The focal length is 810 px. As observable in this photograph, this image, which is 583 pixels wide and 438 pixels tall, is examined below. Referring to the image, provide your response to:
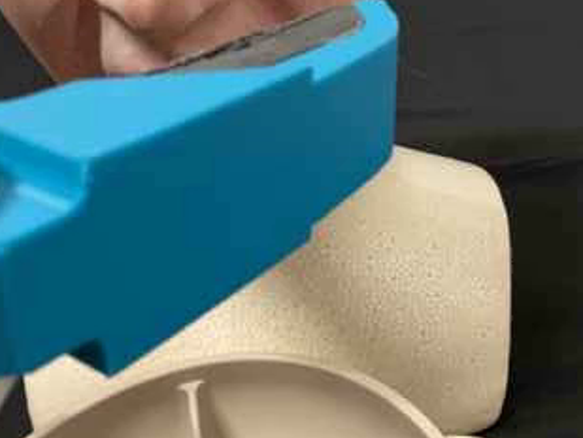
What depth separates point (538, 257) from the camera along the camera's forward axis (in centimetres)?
42.3

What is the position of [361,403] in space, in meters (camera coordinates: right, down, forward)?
(0.027, 0.068, 0.309)

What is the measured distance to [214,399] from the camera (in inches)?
13.13

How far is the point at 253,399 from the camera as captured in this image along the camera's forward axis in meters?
0.332

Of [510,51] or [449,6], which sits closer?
[510,51]

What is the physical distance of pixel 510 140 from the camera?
1.717 ft

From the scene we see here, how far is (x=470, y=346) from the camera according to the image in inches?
13.24

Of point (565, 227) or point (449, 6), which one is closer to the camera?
point (565, 227)

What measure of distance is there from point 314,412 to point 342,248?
65 millimetres

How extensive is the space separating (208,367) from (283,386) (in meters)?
0.030

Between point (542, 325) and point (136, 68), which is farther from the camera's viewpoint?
point (542, 325)

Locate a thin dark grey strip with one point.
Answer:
(265,42)

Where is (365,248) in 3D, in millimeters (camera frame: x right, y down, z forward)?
(31, 12, 339)

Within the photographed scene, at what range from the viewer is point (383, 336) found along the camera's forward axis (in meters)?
0.334

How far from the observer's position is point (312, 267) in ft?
1.103

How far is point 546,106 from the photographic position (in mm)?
551

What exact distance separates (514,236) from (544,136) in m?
0.110

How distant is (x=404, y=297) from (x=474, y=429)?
6.2cm
